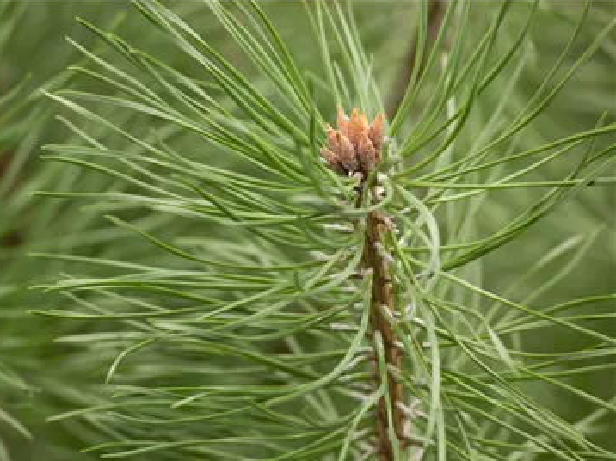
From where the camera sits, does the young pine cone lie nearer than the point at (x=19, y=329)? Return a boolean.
True
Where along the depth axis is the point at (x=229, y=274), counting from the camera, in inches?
14.3 inches.
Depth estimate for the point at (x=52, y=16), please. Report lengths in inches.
22.3 inches.
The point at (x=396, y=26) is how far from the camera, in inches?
22.6 inches.
